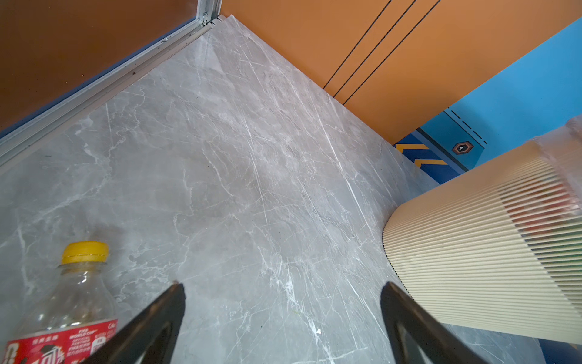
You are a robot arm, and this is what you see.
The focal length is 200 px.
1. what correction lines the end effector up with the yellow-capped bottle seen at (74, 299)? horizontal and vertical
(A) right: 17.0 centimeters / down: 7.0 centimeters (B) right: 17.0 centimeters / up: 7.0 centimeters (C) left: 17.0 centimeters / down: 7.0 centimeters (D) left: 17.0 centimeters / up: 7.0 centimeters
C
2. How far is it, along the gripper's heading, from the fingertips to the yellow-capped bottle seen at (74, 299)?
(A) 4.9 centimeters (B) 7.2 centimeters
A
